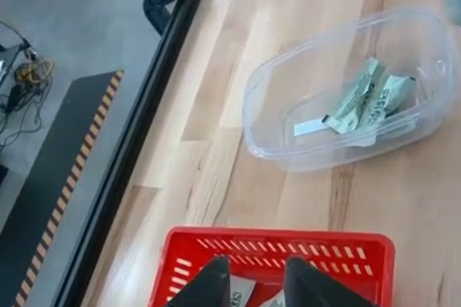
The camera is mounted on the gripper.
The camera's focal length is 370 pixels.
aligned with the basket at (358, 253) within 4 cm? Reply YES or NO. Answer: NO
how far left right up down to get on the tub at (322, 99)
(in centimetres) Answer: 7.3 cm right, 3.5 cm up
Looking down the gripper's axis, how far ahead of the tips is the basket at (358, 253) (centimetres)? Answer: 9.6 cm
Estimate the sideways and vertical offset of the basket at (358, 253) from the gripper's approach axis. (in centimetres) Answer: 6.6 cm right, 4.1 cm down
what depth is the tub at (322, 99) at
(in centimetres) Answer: 31.7 cm
